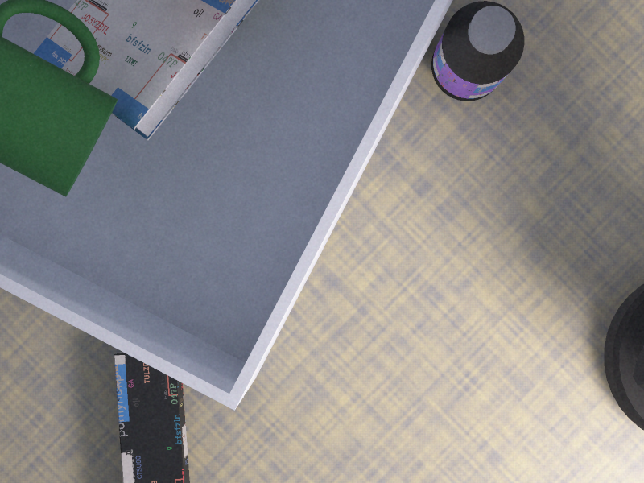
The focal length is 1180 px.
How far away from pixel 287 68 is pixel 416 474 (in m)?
0.33

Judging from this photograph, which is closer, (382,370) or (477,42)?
(477,42)

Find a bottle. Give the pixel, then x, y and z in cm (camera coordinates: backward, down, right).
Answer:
(477, 51), at (-80.0, -12.9, 10.6)

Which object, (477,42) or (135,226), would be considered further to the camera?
(135,226)

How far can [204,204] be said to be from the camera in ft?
3.00

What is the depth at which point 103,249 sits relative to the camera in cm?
91.5

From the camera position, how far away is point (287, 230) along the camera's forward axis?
0.92 meters

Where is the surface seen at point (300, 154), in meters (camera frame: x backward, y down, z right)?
(-0.917, -0.067, -0.017)

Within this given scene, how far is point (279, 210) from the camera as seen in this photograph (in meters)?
0.92

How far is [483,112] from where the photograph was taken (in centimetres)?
92.1

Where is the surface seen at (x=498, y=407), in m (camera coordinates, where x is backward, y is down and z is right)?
(-0.914, 0.129, 0.137)

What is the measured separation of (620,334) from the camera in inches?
34.74

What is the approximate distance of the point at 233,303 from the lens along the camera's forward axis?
914 mm

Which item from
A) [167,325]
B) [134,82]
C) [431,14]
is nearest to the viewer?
[431,14]

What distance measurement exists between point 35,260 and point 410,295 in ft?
0.94

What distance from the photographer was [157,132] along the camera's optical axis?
0.92 metres

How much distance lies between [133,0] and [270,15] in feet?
0.44
